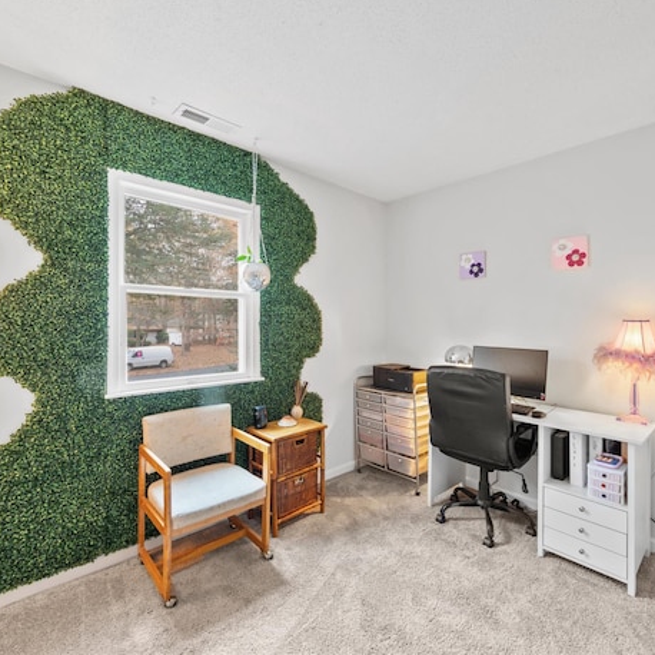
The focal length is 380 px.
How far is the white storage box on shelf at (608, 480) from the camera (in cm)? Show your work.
Endpoints: (589, 462), (624, 503)
Physical size ≈ 30.1 cm
Size in the image = √((624 - 589)² + (503 - 462)²) = 54 px
Depth = focal length · physical size / size in the image = 380 · 30.1 / 54 = 211.8 cm
